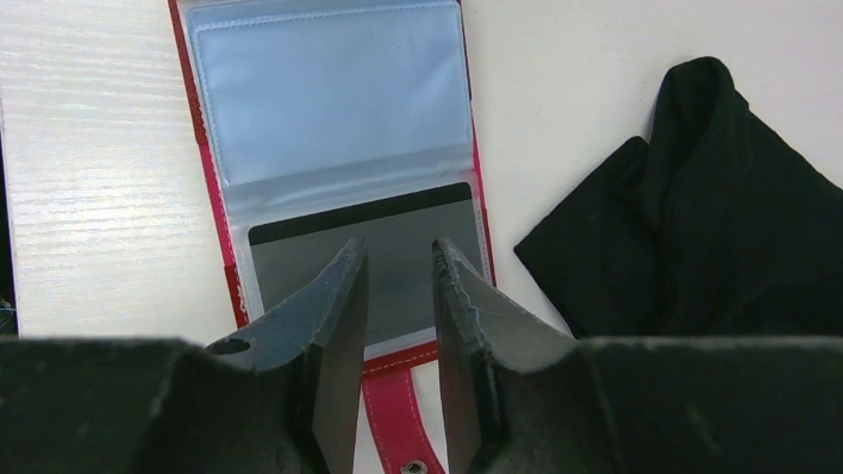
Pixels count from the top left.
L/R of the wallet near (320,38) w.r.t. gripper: Left.
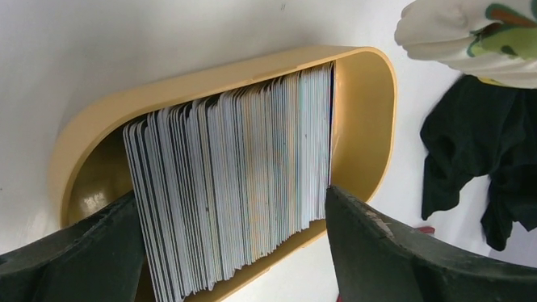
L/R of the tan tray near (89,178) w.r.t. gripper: Left.
